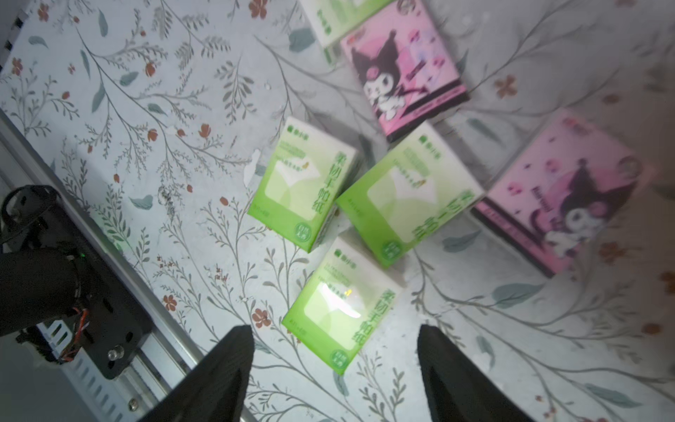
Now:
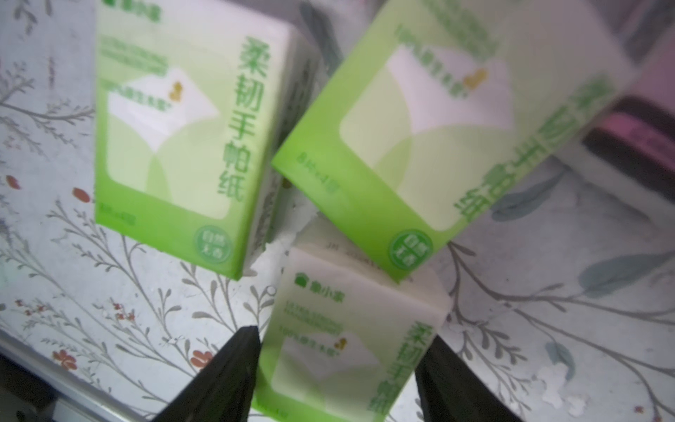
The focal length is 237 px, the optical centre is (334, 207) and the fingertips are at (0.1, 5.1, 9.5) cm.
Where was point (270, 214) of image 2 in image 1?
[327, 226]
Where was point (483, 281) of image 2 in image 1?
[438, 287]
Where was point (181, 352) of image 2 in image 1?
[247, 309]
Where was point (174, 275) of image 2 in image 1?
[260, 255]
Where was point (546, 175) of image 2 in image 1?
[471, 231]
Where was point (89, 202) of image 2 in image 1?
[227, 205]
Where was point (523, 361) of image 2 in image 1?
[463, 348]
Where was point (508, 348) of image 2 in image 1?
[453, 336]
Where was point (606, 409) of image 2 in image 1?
[517, 394]
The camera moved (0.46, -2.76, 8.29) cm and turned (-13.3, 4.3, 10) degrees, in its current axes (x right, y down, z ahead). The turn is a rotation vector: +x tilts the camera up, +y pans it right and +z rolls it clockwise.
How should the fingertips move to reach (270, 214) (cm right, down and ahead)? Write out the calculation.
Same point in image 1: (327, 226)
Lens distortion: small
Without the rotation = (327, 226) rotated by (13.3, -4.3, -10) degrees = (308, 173)
Disparity in y = 173 - 214 = -41 px
Pixels from centre = 173 - 207 = -34 px
Depth = (focal length * move down - pixels from centre * move ahead) / disparity = (237 * (-2.76) - (-34) * 8.29) / (-41) = (-654.12 - (-281.86)) / (-41) = -372.26 / (-41) = 9.1 cm
Right of the camera = (x - centre x) * depth / focal length = (270 - 334) * 9.1 / 237 = -2.5 cm
Down from the camera = (y - centre y) * depth / focal length = (214 - 207) * 9.1 / 237 = 0.3 cm
Offset = (right, down, depth) - fingertips = (-2.5, 0.3, 9.1) - (0.1, 5.1, 9.5) = (-2.6, -4.8, -0.4) cm
Would closing now pinch that exact spot? no
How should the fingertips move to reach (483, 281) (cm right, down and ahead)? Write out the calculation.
Same point in image 1: (438, 287)
Lens distortion: small
Without the rotation = (438, 287) rotated by (13.3, -4.3, -10) degrees = (421, 212)
Disparity in y = 212 - 281 = -69 px
Pixels from centre = 212 - 207 = 5 px
Depth = (focal length * move down - pixels from centre * move ahead) / disparity = (237 * (-2.76) - 5 * 8.29) / (-69) = (-654.12 - 41.45) / (-69) = -695.57 / (-69) = 10.1 cm
Right of the camera ~ 6.4 cm
Down from the camera ~ 3.0 cm
Offset = (right, down, depth) - fingertips = (6.4, 3.0, 10.1) - (0.1, 5.1, 9.5) = (6.3, -2.1, 0.6) cm
Would closing now pinch that exact spot? no
